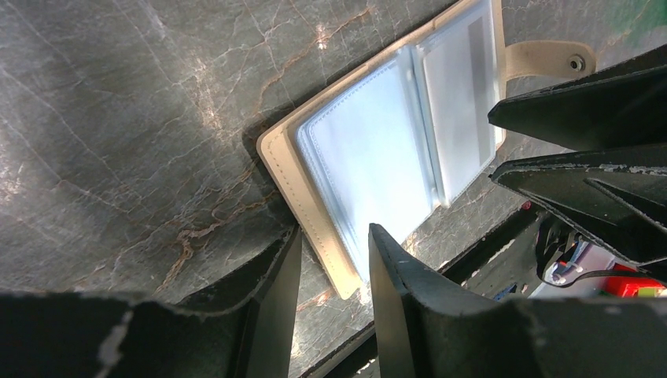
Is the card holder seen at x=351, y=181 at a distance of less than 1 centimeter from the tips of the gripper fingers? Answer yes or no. No.
